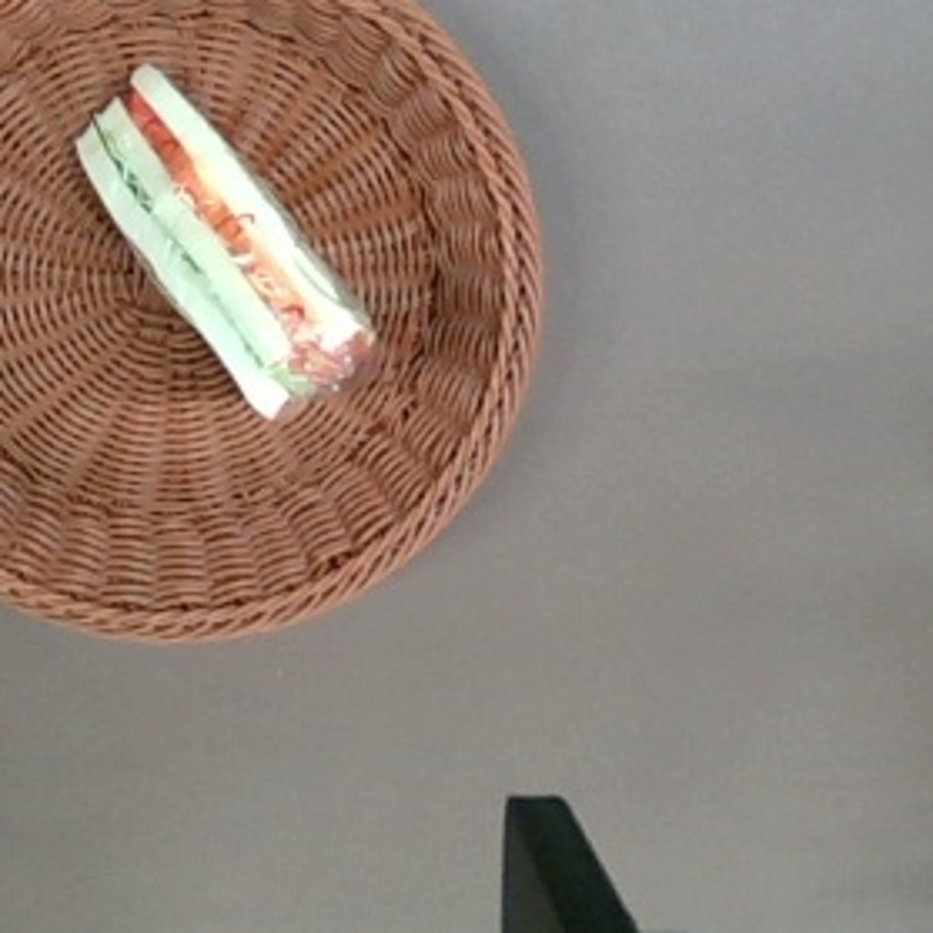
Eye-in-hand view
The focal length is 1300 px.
* **width of the sandwich:** 52 mm
* **range the basket at <21, 402> to the sandwich at <209, 229>:** 143 mm
* **the sandwich vs the basket nearer camera:** the sandwich
